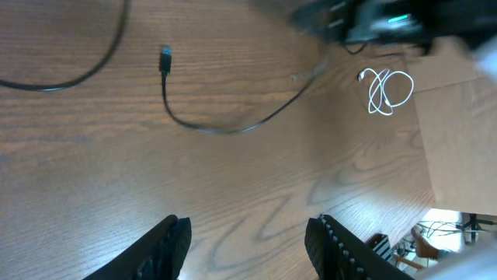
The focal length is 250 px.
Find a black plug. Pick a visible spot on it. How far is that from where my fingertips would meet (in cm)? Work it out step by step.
Where the fingertips would meet: at (247, 229), depth ≈ 9.5 cm
Black plug: at (166, 57), depth ≈ 38.0 cm
Ahead = object depth − fingertip depth = 38.0 − 9.5 = 28.5 cm
Right of the fingertips ≈ -12.6 cm
Down from the fingertips ≈ -15.9 cm
Straight-line distance = √(ahead² + right² + down²) = √(28.5² + (-12.6)² + (-15.9)²) = 35.0 cm
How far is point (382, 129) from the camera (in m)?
0.70
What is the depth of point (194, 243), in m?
0.38
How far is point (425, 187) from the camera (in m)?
0.82
